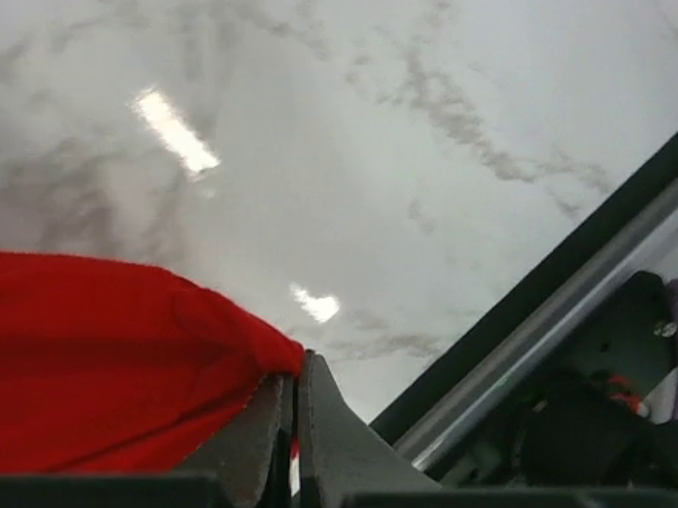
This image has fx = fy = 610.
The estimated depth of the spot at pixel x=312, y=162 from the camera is 24.9 cm.
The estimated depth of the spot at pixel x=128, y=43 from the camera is 21.0 cm.
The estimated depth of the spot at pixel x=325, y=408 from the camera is 10.2 cm.
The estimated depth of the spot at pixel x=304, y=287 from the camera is 26.1 cm.
